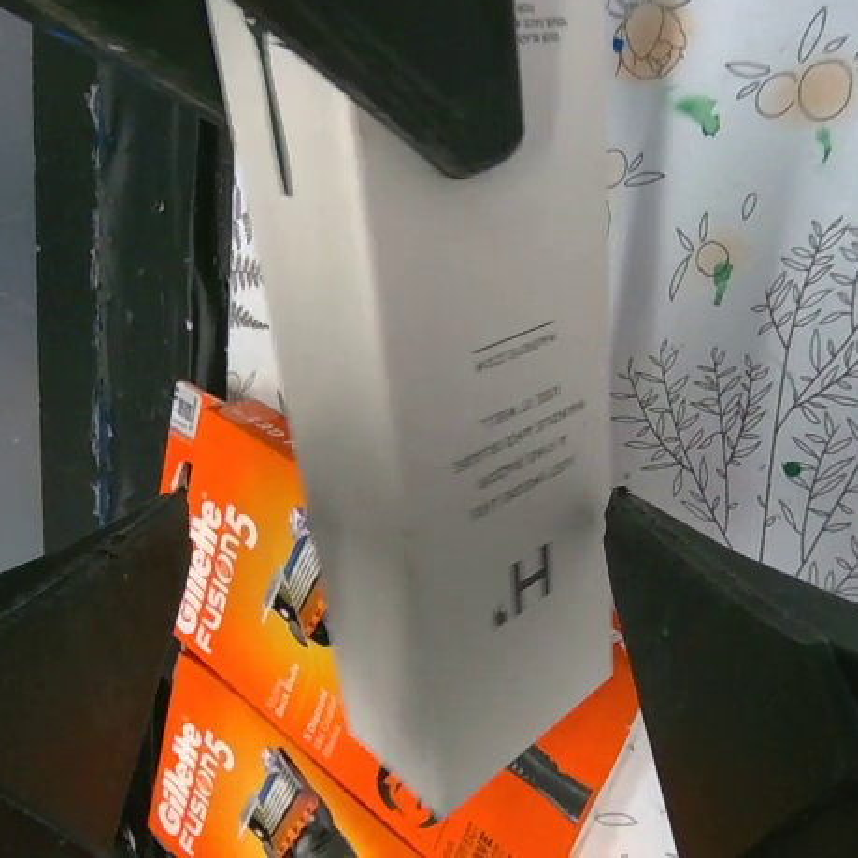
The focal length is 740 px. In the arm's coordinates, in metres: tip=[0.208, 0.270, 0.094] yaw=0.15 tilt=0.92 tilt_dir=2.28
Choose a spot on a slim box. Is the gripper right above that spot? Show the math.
Slim box: at (442, 430)
Where the gripper would land: (397, 512)
Offset right in the picture ≈ 0.021 m
Offset up in the picture ≈ 0.020 m
Picture right, in the arm's axes = (cos(yaw), sin(yaw)) = (cos(0.15), sin(0.15)) = (0.989, 0.149)
Picture up, in the arm's axes = (-sin(yaw), cos(yaw)) = (-0.149, 0.989)
Move = offset right · picture right + offset up · picture up = 0.021 · (0.989, 0.149) + 0.020 · (-0.149, 0.989) = (0.018, 0.023) m
New position = tip + move = (0.208, 0.270) + (0.018, 0.023) = (0.226, 0.293) m
Length of the move = √(0.018² + 0.023²) = 0.029 m
Lined up (within 0.02 m)? 0.029 ≥ 0.02, so no
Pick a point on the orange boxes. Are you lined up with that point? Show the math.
Orange boxes: at (245, 580)
Where the gripper would land: (397, 512)
Offset right in the picture ≈ -0.112 m
Offset up in the picture ≈ -0.057 m
Picture right, in the arm's axes = (cos(yaw), sin(yaw)) = (cos(0.15), sin(0.15)) = (0.989, 0.149)
Picture up, in the arm's axes = (-sin(yaw), cos(yaw)) = (-0.149, 0.989)
Move = offset right · picture right + offset up · picture up = -0.112 · (0.989, 0.149) + (-0.057) · (-0.149, 0.989) = (-0.102, -0.073) m
New position = tip + move = (0.208, 0.270) + (-0.102, -0.073) = (0.106, 0.197) m
Length of the move = √((-0.102)² + (-0.073)²) = 0.125 m
Lined up (within 0.02 m)? 0.125 ≥ 0.02, so no
